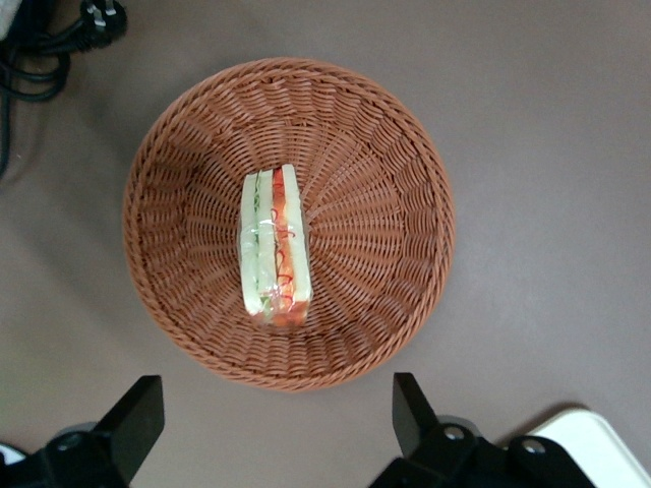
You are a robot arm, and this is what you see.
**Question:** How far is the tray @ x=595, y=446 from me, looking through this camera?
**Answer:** The depth is 41 centimeters.

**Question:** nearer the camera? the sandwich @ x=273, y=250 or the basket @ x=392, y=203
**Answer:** The sandwich, it seems.

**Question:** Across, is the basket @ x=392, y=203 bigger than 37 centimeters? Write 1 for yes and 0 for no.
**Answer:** 0

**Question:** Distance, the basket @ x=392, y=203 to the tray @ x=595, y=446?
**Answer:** Roughly 33 centimeters in a straight line.

